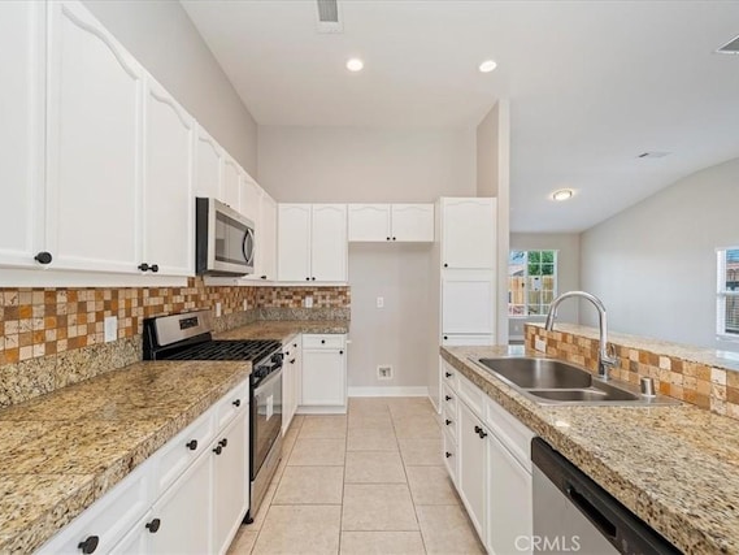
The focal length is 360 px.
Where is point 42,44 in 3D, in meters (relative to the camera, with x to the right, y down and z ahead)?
(-0.86, -0.61, 0.94)

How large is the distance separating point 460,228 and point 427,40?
5.28 feet

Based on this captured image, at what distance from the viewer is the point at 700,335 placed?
220 inches

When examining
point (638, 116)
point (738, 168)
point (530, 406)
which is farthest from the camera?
point (738, 168)

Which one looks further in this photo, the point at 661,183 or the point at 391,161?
the point at 661,183

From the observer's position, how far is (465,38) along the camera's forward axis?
8.81ft

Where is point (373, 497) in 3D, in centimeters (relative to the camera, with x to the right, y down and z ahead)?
(2, 136, 225)

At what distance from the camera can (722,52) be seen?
2.86 m

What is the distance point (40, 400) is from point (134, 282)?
1.59 feet

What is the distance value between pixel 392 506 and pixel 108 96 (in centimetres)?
241

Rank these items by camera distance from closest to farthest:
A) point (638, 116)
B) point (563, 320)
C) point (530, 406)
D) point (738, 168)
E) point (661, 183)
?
point (530, 406)
point (638, 116)
point (738, 168)
point (661, 183)
point (563, 320)

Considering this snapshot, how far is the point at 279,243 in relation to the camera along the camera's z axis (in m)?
3.76

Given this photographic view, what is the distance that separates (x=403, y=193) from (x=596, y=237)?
18.6ft

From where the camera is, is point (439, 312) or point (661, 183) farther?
point (661, 183)

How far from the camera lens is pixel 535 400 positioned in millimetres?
1292

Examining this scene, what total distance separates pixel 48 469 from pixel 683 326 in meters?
7.64

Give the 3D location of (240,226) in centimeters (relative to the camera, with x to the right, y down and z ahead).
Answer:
(-86, -34, 241)

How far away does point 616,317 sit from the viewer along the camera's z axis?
7.32m

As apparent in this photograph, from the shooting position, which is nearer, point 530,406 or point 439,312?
point 530,406

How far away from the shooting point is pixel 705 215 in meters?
5.47

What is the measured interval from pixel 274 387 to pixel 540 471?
1740 millimetres

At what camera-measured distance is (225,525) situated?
1.59 meters

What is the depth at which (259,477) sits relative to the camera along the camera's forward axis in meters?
2.03
